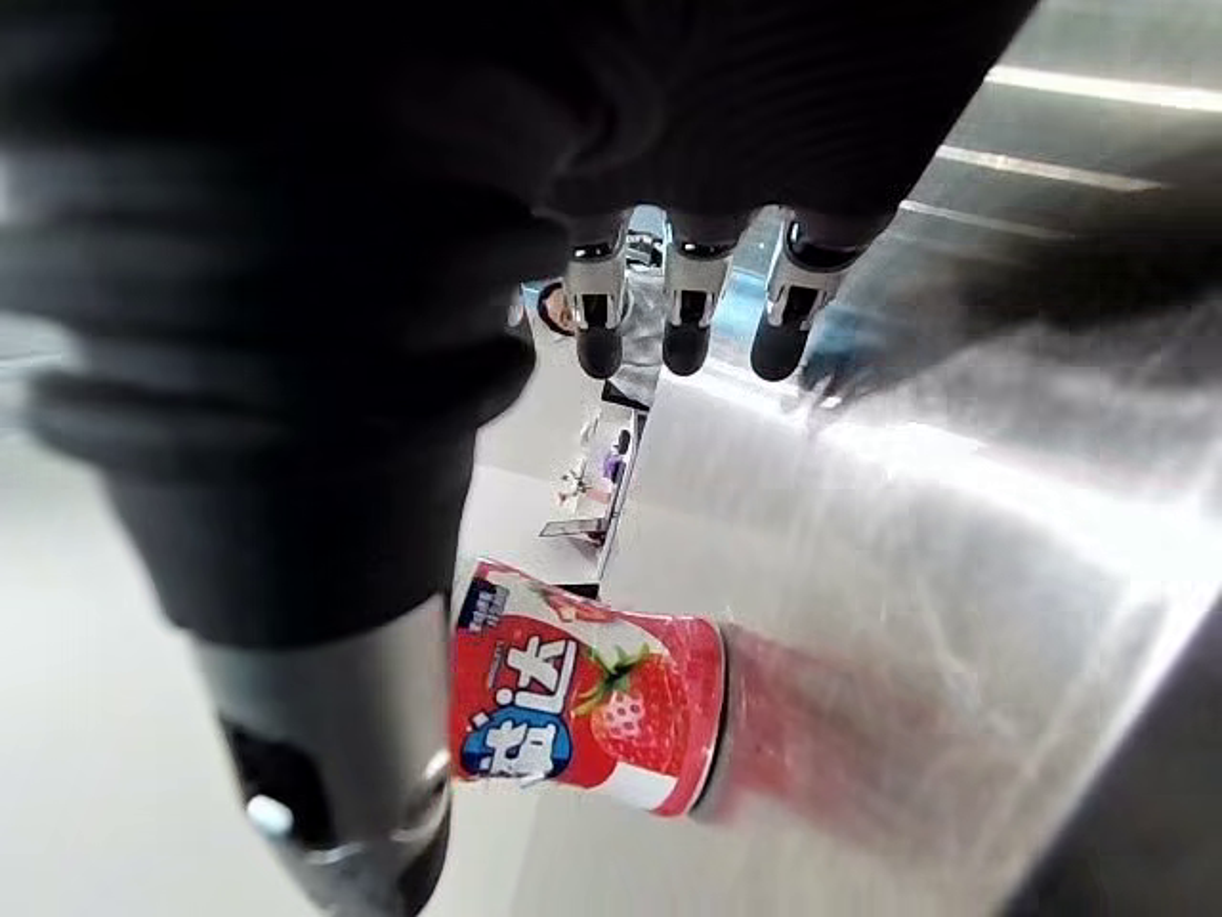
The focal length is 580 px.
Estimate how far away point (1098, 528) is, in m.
0.08
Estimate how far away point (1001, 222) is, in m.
0.11
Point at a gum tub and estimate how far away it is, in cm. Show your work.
Pixel: (583, 711)
Opposite edges: (572, 786), (603, 606)
Size in the image = √((603 − 572)² + (786 − 606)²) = 183 px
True size ≈ 5.6 cm
Distance from the camera = focal length × true size ÷ size in the image = 580 × 5.6 ÷ 183 = 17.7 cm
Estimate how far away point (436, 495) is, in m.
0.06
